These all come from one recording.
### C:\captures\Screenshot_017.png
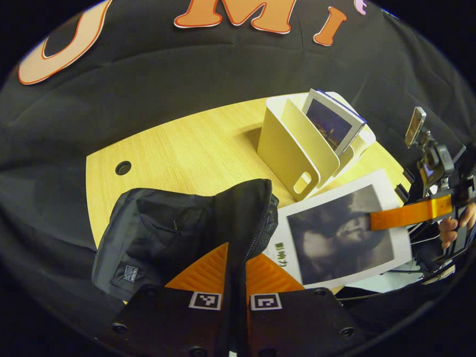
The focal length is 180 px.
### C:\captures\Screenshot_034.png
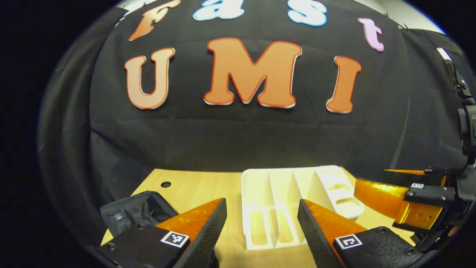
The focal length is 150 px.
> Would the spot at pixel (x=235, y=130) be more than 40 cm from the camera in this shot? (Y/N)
Y
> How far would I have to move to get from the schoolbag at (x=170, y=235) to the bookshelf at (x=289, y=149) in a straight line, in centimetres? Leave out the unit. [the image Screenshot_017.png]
33.1
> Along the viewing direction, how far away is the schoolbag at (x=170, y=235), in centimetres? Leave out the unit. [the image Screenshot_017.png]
30.7
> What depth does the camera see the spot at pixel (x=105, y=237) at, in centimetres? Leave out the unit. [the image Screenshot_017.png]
24.4
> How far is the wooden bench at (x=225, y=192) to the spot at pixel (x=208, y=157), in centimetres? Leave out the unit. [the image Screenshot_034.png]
21.6
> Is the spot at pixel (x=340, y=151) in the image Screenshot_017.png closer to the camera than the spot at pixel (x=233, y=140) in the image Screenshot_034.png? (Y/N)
Y
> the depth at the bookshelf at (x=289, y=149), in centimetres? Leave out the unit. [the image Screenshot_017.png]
37.7
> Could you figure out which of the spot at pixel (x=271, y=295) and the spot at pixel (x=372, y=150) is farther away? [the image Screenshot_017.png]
spot at pixel (x=372, y=150)
